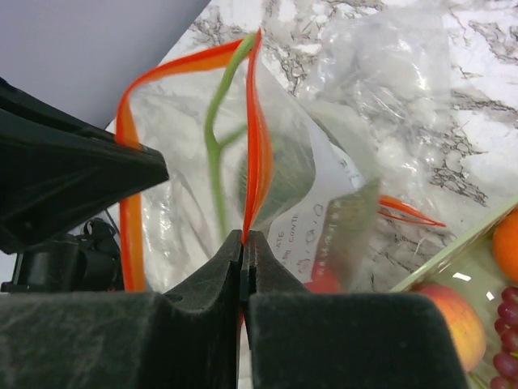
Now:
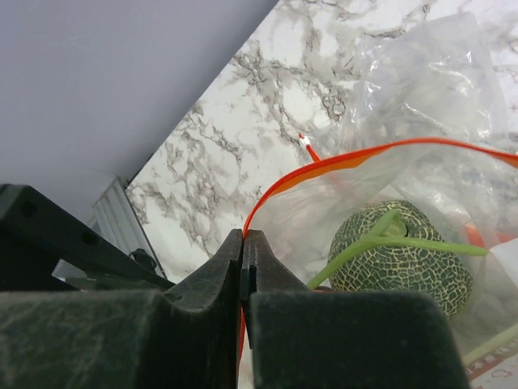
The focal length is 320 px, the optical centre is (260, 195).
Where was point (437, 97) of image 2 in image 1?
[387, 58]
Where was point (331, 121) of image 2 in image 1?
[290, 83]
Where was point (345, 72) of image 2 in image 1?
[303, 36]
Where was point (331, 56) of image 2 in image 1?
[290, 21]
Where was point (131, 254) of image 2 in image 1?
[88, 224]
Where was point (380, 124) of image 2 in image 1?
[335, 84]
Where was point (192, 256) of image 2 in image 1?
[153, 221]
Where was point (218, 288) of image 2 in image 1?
on the gripper
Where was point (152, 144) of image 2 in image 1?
[109, 113]
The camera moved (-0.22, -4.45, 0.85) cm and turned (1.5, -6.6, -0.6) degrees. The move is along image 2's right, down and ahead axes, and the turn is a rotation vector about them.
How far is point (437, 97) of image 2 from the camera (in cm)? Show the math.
In image 1: (387, 58)
Lens distortion: small
With the camera's turn undone = (387, 58) rotated by (-1.5, 6.6, 0.6) degrees = (432, 62)
Disparity in y = 62 - 97 = -35 px
Pixels from centre = 62 - 195 = -133 px
Depth = (focal length · move down - pixels from centre · move ahead) / disparity = (320 · (-4.45) - (-133) · 0.85) / (-35) = (-1424 - (-113.05)) / (-35) = -1310.95 / (-35) = 37.5 cm
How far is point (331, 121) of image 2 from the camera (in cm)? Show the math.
In image 1: (290, 83)
Lens distortion: small
With the camera's turn undone = (290, 83) rotated by (-1.5, 6.6, 0.6) degrees = (328, 91)
Disparity in y = 91 - 121 = -30 px
Pixels from centre = 91 - 195 = -104 px
Depth = (focal length · move down - pixels from centre · move ahead) / disparity = (320 · (-4.45) - (-104) · 0.85) / (-30) = (-1424 - (-88.4)) / (-30) = -1335.6 / (-30) = 44.5 cm
